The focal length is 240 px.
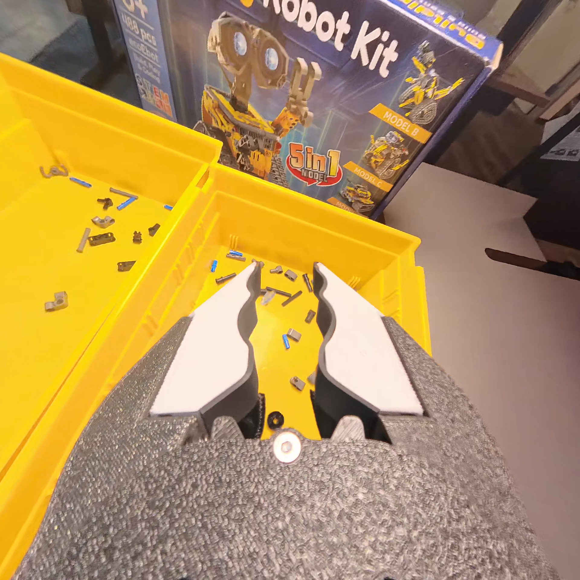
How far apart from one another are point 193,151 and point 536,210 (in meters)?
0.51

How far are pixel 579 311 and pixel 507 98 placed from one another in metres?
1.54

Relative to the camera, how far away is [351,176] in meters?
0.23

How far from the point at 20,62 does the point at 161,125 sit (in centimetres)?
12.4

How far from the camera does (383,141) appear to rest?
195 millimetres

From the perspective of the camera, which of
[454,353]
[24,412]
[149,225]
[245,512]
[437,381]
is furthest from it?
[149,225]

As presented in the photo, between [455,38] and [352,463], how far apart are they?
222 millimetres

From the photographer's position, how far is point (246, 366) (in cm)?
7.4

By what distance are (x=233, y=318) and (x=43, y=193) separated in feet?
1.08

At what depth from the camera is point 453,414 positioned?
0.06 meters

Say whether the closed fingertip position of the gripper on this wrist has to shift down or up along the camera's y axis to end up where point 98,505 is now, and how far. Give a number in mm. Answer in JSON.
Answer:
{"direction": "down", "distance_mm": 55}

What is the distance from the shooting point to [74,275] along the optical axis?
23.9 cm

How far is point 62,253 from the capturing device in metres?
0.24

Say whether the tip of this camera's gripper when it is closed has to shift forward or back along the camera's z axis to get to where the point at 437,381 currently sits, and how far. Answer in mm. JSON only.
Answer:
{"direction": "back", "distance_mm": 83}

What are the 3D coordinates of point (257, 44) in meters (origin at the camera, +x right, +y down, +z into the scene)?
(-0.025, -0.191, 0.190)

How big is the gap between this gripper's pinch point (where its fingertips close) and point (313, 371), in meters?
0.14

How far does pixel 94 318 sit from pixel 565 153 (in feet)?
9.98

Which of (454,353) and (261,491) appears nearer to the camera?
(261,491)

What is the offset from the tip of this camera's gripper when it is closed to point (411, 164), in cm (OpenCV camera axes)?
(9.9, -8.8, 4.5)

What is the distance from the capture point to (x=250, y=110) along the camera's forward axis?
23.1 cm

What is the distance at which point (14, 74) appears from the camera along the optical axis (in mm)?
217

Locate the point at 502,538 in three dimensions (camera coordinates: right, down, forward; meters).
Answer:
(0.038, 0.044, 0.043)

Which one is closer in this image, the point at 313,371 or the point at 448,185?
the point at 313,371

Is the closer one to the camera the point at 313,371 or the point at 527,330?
the point at 313,371

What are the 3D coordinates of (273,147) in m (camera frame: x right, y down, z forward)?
(-0.017, -0.144, 0.247)

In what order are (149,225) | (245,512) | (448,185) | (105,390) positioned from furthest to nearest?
(448,185) → (149,225) → (105,390) → (245,512)

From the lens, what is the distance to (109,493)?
0.157 feet
